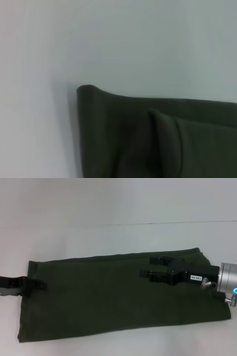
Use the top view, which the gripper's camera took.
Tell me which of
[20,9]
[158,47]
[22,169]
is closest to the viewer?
[22,169]

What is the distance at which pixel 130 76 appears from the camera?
0.263 m

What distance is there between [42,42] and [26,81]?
0.029 m

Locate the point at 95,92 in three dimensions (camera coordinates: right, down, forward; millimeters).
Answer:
(-14, 2, 238)

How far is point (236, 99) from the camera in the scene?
1.021ft

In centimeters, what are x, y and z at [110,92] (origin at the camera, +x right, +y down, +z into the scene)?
(-0.5, 0.2, 24.8)

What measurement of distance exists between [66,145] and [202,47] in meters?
0.154

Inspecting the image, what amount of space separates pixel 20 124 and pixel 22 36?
55 millimetres

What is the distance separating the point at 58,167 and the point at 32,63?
0.204 ft

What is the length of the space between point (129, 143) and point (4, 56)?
0.284 feet

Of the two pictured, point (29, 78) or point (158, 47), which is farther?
point (158, 47)

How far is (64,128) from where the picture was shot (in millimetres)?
220

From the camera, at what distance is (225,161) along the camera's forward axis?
0.269 meters

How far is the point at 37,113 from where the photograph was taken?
0.708ft

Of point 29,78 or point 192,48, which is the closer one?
point 29,78

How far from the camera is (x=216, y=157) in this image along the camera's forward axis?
0.874 ft

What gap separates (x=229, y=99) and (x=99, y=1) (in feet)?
0.413

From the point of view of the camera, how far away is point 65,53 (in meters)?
0.243

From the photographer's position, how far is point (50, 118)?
219 mm

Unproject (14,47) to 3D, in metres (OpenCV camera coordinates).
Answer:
(-0.058, -0.023, 0.227)

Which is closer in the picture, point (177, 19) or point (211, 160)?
point (211, 160)

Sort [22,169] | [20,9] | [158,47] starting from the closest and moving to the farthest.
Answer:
[22,169], [20,9], [158,47]

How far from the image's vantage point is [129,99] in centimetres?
25.2
